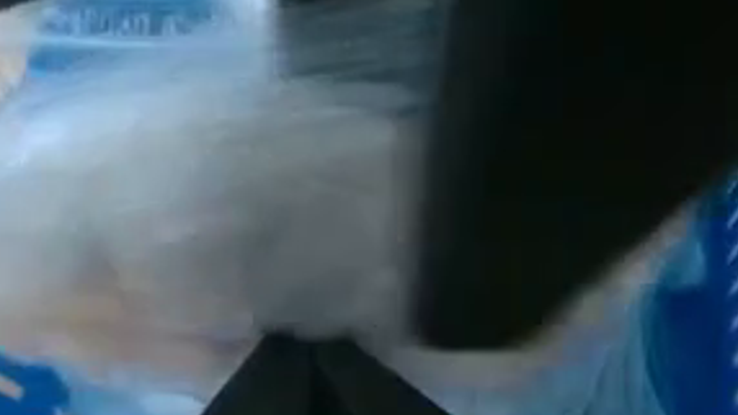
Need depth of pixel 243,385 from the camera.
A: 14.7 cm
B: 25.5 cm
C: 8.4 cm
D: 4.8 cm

C

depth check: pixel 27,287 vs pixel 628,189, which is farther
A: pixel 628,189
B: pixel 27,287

B

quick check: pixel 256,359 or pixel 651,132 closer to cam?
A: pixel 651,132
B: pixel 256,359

A

